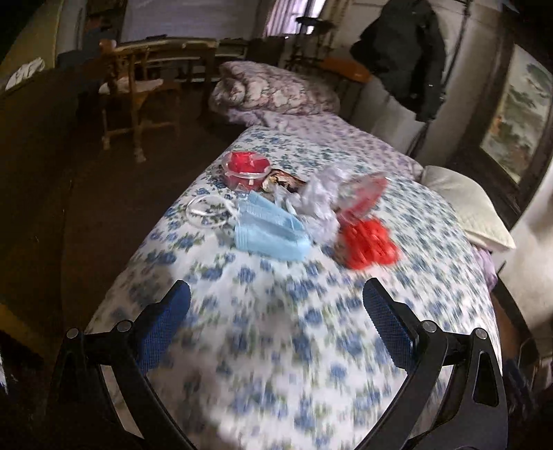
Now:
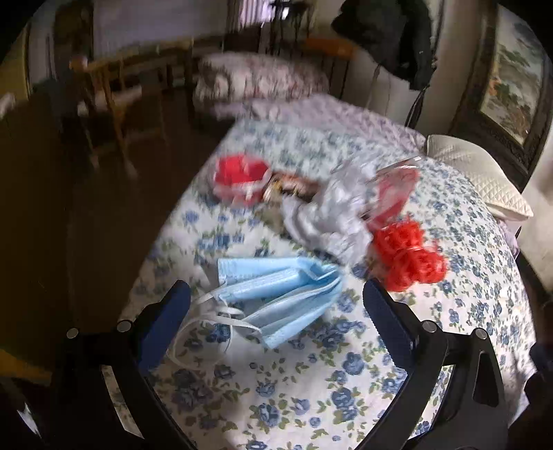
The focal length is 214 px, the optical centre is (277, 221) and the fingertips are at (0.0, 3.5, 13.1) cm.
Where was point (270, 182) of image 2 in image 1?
[269, 175]
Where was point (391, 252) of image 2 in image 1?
[354, 238]
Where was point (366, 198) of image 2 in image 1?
[339, 195]
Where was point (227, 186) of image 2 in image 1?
[236, 173]
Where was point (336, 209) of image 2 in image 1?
[314, 199]
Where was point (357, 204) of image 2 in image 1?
[330, 197]
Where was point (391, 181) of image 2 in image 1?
[363, 186]
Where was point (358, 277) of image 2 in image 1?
[327, 255]
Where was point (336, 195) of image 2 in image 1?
[315, 188]
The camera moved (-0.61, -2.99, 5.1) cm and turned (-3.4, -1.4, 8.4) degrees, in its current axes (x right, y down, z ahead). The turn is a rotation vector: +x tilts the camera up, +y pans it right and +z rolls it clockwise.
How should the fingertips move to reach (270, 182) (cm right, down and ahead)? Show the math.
Same point in image 1: (269, 175)
Lens distortion: small
Without the rotation = (269, 175) rotated by (3.4, 1.4, -8.4) degrees = (266, 163)
Parallax in y = 163 − 182 = -19 px
Pixels from centre = 163 − 221 = -58 px
Depth = (focal length × move down − pixels from centre × move ahead) / parallax = (214 × (-2.99) − (-58) × 5.1) / (-19) = (-639.86 − (-295.8)) / (-19) = -344.06 / (-19) = 18.1 cm
Right of the camera = (x − centre x) × depth / focal length = (270 − 277) × 18.1 / 214 = -0.6 cm
Down from the camera = (y − centre y) × depth / focal length = (182 − 221) × 18.1 / 214 = -3.3 cm
Offset = (right, down, depth) − fingertips = (-0.6, -3.3, 18.1) − (0.0, 3.5, 13.1) = (-0.6, -6.8, 5.0) cm
If I closed now, would that point be between the fingertips? no
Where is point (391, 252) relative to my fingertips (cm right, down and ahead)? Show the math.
Same point in image 1: (354, 238)
Lens distortion: too large to triangulate
Depth ≈ 14.1 cm
Right of the camera ≈ 8.5 cm
Down from the camera ≈ 2.3 cm
Offset = (right, down, depth) − fingertips = (8.5, 2.3, 14.1) − (0.0, 3.5, 13.1) = (8.5, -1.2, 1.0) cm
If I closed now, would that point be between the fingertips? no
